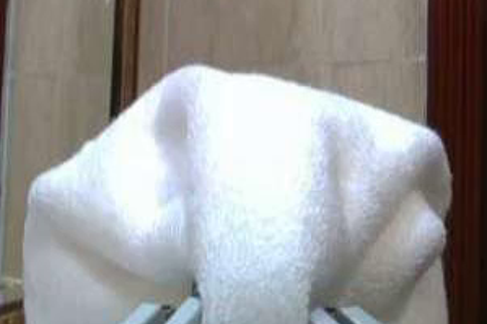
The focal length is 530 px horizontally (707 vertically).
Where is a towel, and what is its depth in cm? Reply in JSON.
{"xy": [292, 197], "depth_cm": 19.2}
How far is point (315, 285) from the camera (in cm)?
18.0
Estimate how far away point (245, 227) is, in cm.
18.7
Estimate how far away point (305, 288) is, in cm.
17.7
